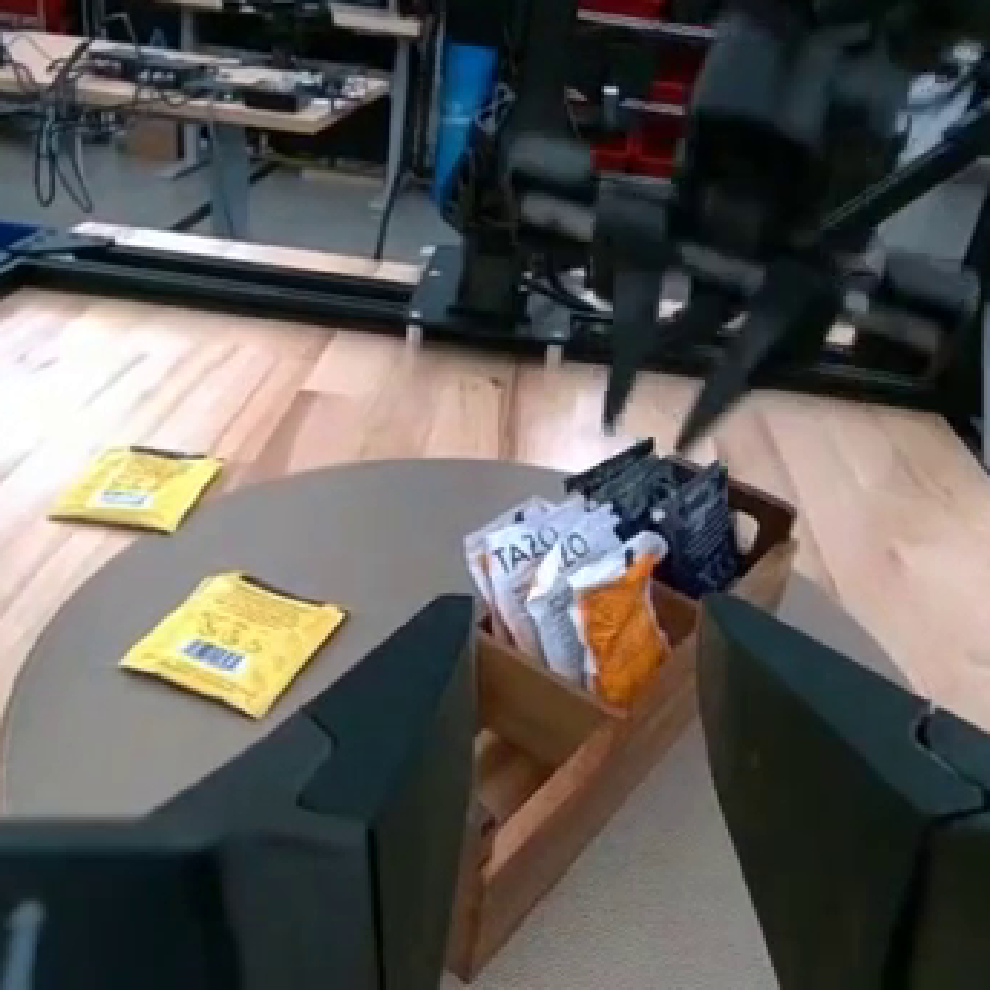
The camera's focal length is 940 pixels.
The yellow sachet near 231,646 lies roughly 30.6 cm from the fingertips.
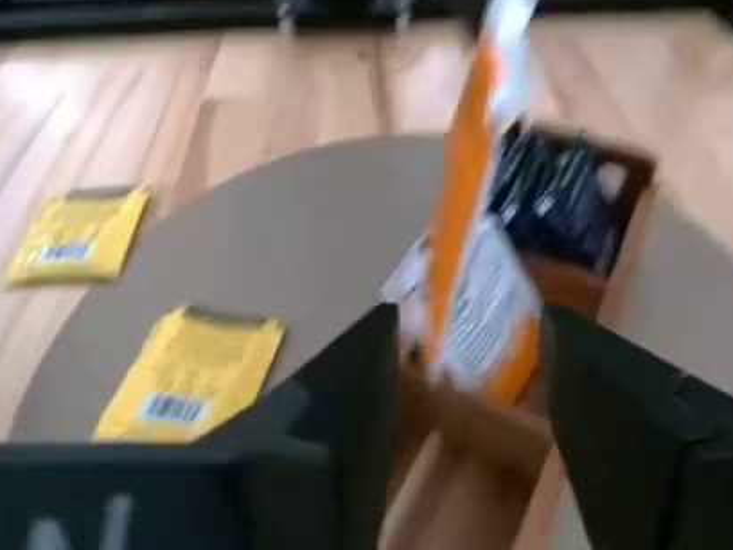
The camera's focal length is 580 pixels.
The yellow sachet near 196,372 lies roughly 20.7 cm from the fingertips.
